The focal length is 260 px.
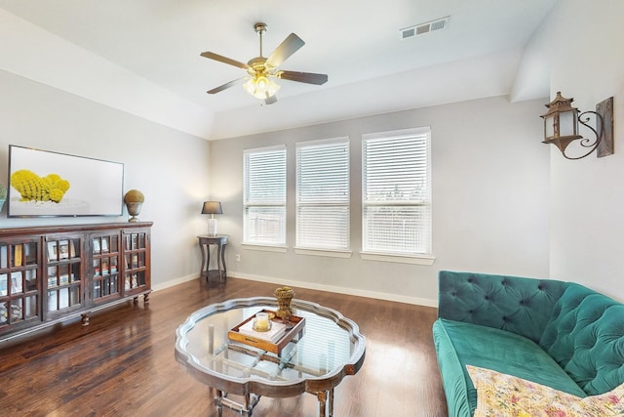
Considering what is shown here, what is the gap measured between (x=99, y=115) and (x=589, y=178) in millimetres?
5054

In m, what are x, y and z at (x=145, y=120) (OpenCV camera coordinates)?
(-2.56, -1.35, 3.96)

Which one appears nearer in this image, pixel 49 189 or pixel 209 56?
pixel 209 56

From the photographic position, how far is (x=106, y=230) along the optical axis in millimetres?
3090

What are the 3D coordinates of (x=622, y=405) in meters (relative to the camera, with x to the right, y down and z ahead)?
(1.12, 0.71, 0.93)

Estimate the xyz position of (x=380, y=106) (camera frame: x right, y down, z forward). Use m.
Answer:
(0.99, -1.46, 3.70)

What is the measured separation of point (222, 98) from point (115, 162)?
181 cm

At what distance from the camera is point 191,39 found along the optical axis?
2691mm

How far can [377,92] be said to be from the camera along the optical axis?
3.56m

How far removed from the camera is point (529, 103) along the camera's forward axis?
307 centimetres

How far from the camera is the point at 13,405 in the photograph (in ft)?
5.52

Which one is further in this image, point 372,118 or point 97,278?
point 372,118

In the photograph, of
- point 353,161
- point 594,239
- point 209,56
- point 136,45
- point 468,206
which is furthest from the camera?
point 353,161

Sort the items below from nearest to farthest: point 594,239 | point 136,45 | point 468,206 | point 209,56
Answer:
1. point 594,239
2. point 209,56
3. point 136,45
4. point 468,206

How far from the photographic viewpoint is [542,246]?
3.03 metres

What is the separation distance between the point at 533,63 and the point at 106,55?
4646 mm

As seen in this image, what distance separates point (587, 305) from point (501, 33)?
2602 mm

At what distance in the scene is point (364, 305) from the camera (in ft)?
11.5

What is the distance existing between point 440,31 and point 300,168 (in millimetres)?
2537

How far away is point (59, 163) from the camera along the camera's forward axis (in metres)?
2.94

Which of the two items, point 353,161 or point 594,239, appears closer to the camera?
point 594,239

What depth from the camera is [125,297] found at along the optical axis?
3281mm

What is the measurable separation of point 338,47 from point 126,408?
3594 mm
